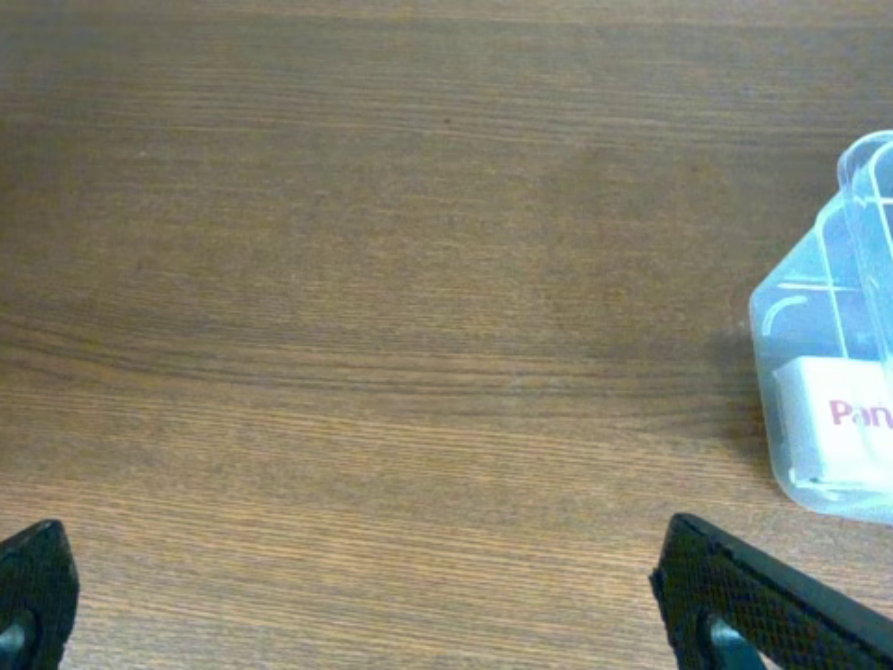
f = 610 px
[INFO] claw tip to the container at x=860, y=300 distance: 237 mm
